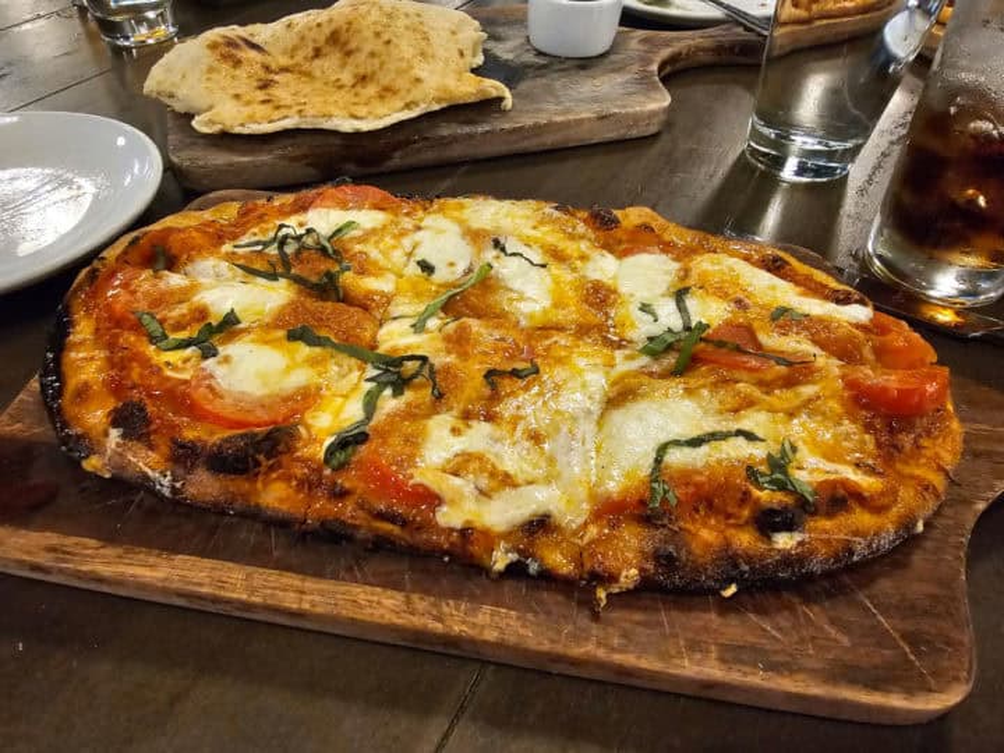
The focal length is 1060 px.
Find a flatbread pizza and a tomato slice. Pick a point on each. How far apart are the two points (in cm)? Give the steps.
Flatbread pizza: pixel (502, 388), depth ≈ 36.8 cm
Tomato slice: pixel (243, 405), depth ≈ 36.6 cm
Difference in the image plane ≈ 8.9 cm
Depth difference = 36.8 - 36.6 = 0.2 cm
Straight-line distance = √(difference in the image plane² + depth difference²) = √(8.9² + 0.2²) = 8.9 cm
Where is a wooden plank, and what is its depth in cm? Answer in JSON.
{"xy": [477, 127], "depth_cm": 59.0}
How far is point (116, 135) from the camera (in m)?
0.534
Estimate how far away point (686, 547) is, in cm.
33.6
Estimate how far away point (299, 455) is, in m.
0.354
